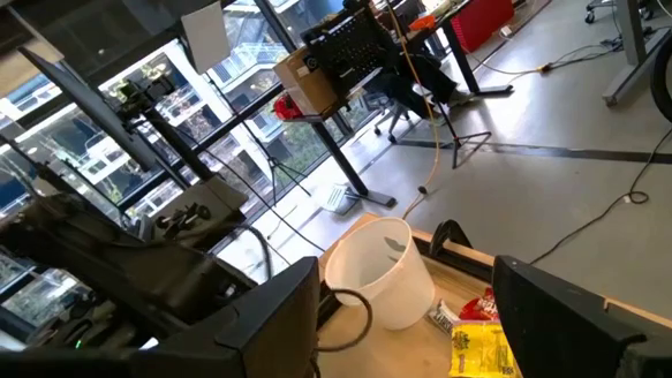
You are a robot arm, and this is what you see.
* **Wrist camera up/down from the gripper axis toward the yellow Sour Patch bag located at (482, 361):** Down.
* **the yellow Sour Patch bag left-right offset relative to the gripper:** 12 cm right.
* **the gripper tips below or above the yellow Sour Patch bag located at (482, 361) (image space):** Above.
